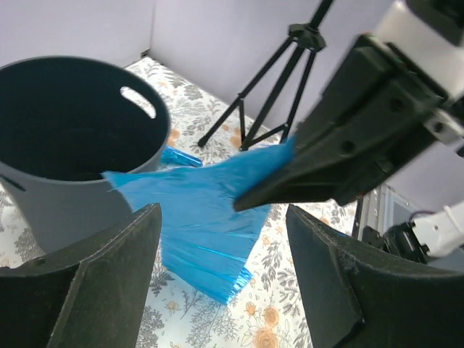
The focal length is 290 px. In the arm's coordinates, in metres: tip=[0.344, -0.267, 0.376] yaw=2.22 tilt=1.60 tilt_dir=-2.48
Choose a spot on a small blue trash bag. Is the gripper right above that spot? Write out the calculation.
Small blue trash bag: at (189, 199)
Where the gripper would land: (148, 344)
Gap right in the picture ≈ -0.012 m (measured parallel to the ground, though from here the point appears right of the landing spot)
Gap up in the picture ≈ 0.038 m
Picture right, in the arm's axes = (cos(yaw), sin(yaw)) = (cos(2.22), sin(2.22)) = (-0.605, 0.797)
Picture up, in the arm's axes = (-sin(yaw), cos(yaw)) = (-0.797, -0.605)
Move = gap right * picture right + gap up * picture up = -0.012 * (-0.605, 0.797) + 0.038 * (-0.797, -0.605) = (-0.023, -0.033) m
Target = tip + move = (0.344, -0.267) + (-0.023, -0.033) = (0.321, -0.300) m
Distance to move = sqrt((-0.023)^2 + (-0.033)^2) = 0.040 m
Lined up (within 0.02 m)? 0.040 >= 0.02, so no
